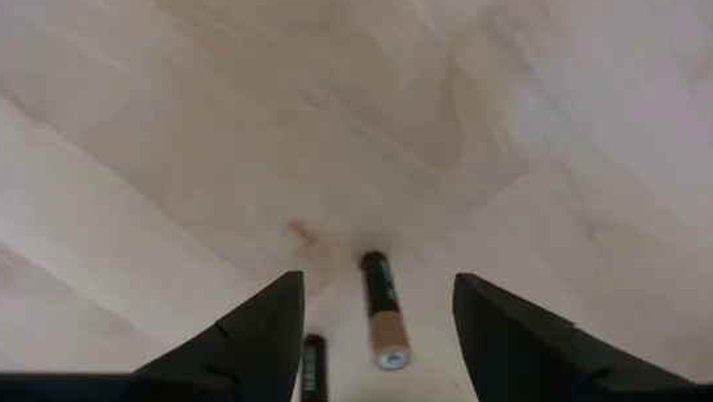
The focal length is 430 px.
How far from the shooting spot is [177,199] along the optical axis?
0.13 metres

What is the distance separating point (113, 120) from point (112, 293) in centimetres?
6.2

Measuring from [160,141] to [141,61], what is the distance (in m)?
0.02

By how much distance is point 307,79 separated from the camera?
0.371ft

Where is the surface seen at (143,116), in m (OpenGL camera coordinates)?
(-0.058, 0.023, -0.115)

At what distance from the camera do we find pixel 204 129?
4.63 inches

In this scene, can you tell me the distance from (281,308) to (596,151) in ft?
0.34

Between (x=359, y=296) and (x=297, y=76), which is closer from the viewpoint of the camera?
(x=297, y=76)

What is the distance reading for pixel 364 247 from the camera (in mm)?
138

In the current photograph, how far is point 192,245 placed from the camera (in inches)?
5.27

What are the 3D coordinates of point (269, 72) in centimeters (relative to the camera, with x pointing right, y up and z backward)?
(-2.3, 3.4, -11.2)

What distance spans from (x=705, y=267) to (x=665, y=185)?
40 millimetres

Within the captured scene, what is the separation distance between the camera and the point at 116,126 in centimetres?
11.6

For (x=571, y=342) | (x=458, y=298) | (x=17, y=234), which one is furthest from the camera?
(x=17, y=234)

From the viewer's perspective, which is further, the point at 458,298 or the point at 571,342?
the point at 458,298

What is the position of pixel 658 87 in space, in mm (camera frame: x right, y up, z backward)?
(83, 31, -119)

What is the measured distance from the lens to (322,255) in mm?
139

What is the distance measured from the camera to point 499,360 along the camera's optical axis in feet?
0.27

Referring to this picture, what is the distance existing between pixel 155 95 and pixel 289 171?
1.62 inches

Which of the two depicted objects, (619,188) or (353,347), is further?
(353,347)

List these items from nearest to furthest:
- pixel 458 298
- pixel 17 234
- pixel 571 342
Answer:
1. pixel 571 342
2. pixel 458 298
3. pixel 17 234

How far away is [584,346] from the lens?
6.8 cm
